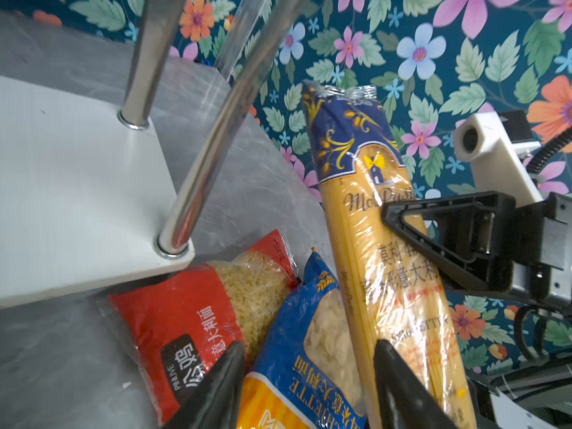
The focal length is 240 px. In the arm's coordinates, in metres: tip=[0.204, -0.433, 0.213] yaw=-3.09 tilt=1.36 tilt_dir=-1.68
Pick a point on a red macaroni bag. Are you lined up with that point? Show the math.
Red macaroni bag: pixel (190, 315)
Where the gripper would land if it went straight down: (182, 422)
Gap right in the image ≈ -0.017 m (measured parallel to the ground, though from here the point appears right of the landing spot)
Gap up in the image ≈ 0.073 m
Image right, in the arm's axes = (cos(yaw), sin(yaw)) = (cos(-3.09), sin(-3.09)) = (-0.999, -0.052)
Image up, in the arm's axes = (-sin(yaw), cos(yaw)) = (0.052, -0.999)
Move = gap right * image right + gap up * image up = -0.017 * (-0.999, -0.052) + 0.073 * (0.052, -0.999) = (0.021, -0.072) m
New position = tip + move = (0.204, -0.433) + (0.021, -0.072) = (0.225, -0.505) m
Length of the move = sqrt(0.021^2 + (-0.072)^2) = 0.075 m
Lined up (within 0.02 m)? 0.075 >= 0.02, so no
